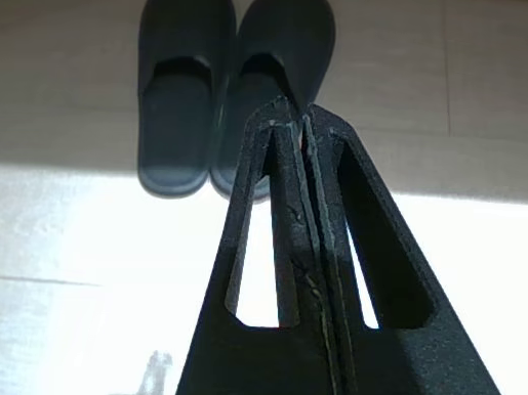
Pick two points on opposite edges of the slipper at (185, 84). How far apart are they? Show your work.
Actual size ≈ 8.9 cm
Endpoints: (140, 76), (218, 91)
Apparent size = √((218 - 140)² + (91 - 76)²) = 79 px
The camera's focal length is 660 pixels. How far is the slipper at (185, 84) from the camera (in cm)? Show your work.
Depth = focal length · actual size / apparent size = 660 · 8.9 / 79 = 74.4 cm
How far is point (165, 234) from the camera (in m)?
0.684
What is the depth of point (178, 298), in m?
0.659
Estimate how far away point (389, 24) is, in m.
0.786
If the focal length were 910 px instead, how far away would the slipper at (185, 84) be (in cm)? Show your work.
Depth = focal length · actual size / apparent size = 910 · 8.9 / 79 = 102.5 cm
